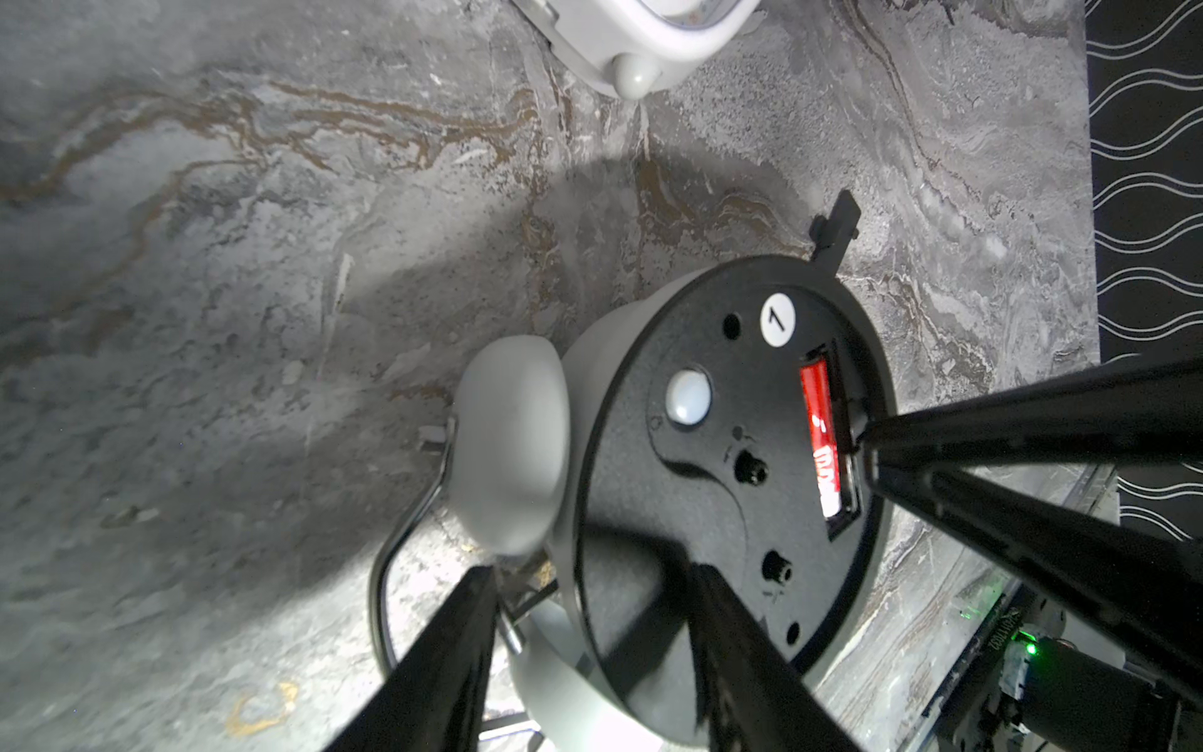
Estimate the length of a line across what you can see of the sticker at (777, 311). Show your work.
True size ≈ 1.3 cm
Edge pixels: (777, 293), (777, 346)
Size in pixels = 346 - 293 = 53 px
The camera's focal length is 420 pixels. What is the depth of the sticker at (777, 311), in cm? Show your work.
Depth = focal length · true size / size in pixels = 420 · 1.3 / 53 = 10.3 cm
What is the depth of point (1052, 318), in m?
0.306
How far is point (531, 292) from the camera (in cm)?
12.0
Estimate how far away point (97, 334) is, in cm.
8.0
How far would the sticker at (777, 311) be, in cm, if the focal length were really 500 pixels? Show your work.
Depth = focal length · true size / size in pixels = 500 · 1.3 / 53 = 12.3 cm
